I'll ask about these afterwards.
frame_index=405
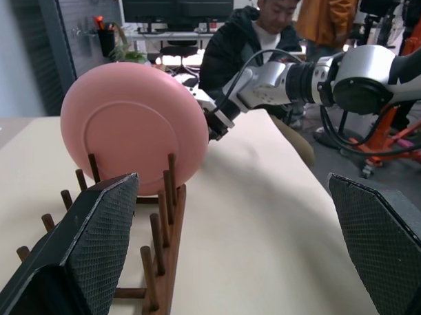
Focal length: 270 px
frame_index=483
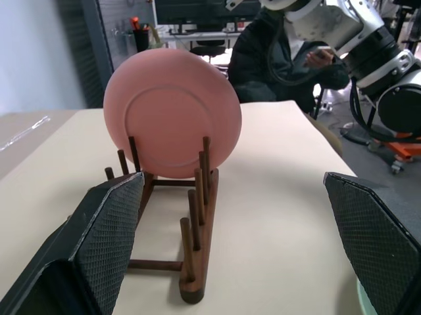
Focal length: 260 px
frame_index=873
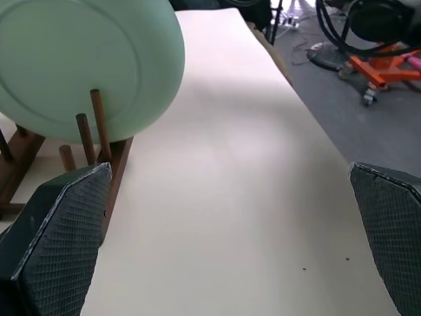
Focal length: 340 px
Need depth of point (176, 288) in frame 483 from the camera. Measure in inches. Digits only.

10.0

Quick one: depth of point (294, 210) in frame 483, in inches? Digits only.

13.7

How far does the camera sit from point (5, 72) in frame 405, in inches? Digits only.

35.3

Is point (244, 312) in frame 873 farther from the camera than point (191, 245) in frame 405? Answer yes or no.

No

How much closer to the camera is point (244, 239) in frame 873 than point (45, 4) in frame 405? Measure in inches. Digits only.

24.5

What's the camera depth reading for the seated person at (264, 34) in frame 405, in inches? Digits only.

41.9

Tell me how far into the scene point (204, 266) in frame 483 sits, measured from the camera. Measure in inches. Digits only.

10.4

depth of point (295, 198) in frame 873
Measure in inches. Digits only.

12.4

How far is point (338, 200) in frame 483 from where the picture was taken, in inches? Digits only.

3.6

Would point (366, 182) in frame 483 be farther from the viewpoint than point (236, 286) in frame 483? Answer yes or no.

No

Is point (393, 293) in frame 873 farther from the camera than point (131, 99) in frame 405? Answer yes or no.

No

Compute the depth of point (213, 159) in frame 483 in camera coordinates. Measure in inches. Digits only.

14.2

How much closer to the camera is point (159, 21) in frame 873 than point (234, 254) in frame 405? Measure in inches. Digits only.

2.7

